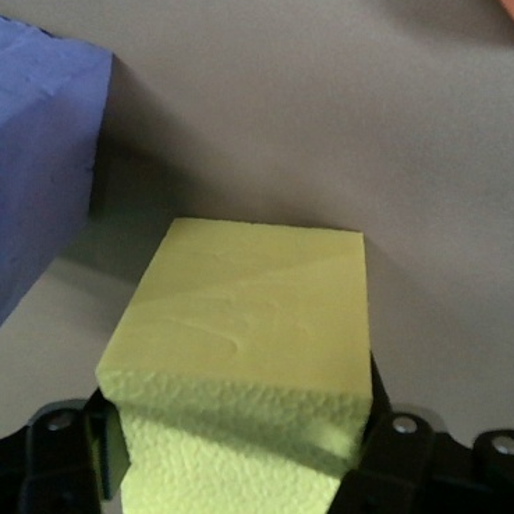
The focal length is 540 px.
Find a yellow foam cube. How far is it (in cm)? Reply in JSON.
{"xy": [233, 371], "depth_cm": 11.8}
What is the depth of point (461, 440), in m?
0.203
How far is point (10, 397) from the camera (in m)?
0.226
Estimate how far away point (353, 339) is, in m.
0.127
